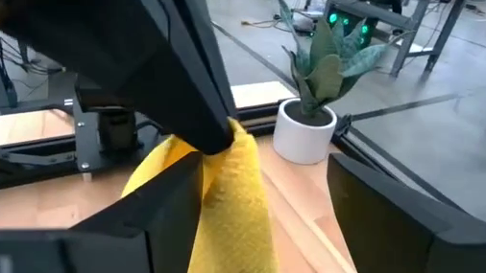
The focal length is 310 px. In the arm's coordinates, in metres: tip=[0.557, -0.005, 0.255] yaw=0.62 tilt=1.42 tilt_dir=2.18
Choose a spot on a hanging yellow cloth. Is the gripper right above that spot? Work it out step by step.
Hanging yellow cloth: pixel (229, 203)
Spot straight below the gripper: (261, 169)
Gap right in the image: about -0.012 m
Gap up in the image: about -0.013 m
Image right, in the arm's axes = (cos(yaw), sin(yaw)) = (cos(0.62), sin(0.62)) = (0.814, 0.581)
Image up, in the arm's axes = (-sin(yaw), cos(yaw)) = (-0.581, 0.814)
Move = gap right * image right + gap up * image up = -0.012 * (0.814, 0.581) + (-0.013) * (-0.581, 0.814) = (-0.002, -0.018) m
New position = tip + move = (0.557, -0.005) + (-0.002, -0.018) = (0.555, -0.023) m
Length of the move = sqrt((-0.002)^2 + (-0.018)^2) = 0.018 m
Lined up (within 0.02 m)? 0.018 < 0.02, so yes
